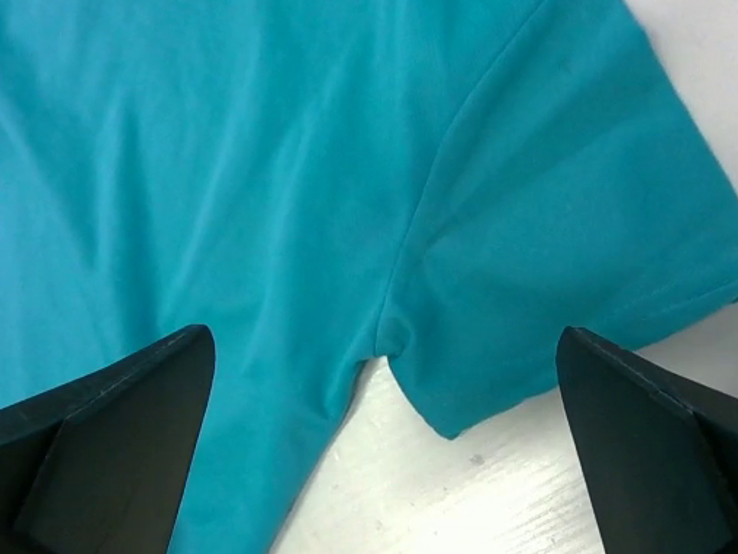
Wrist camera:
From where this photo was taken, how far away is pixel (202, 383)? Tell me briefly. 14.4 centimetres, roughly.
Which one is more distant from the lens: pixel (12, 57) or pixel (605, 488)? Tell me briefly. Pixel (12, 57) is further away.
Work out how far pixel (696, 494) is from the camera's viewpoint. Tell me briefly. 8.0 centimetres, roughly.
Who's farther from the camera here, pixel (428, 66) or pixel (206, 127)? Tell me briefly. Looks like pixel (206, 127).
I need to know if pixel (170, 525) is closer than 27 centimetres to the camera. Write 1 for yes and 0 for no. 1
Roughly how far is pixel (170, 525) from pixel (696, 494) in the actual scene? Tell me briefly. 10.2 centimetres
